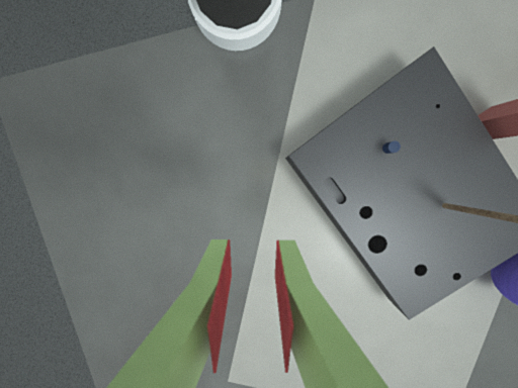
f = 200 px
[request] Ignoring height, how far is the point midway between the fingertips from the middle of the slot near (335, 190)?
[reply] 7.6 cm
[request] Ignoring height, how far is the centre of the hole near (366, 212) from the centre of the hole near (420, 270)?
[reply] 8.0 cm
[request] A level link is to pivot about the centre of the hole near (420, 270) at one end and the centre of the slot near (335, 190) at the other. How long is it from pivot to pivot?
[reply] 11.5 cm
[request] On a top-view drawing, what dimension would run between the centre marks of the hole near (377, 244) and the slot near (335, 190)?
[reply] 6.7 cm
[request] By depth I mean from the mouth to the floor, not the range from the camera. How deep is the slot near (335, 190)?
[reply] 0.6 cm
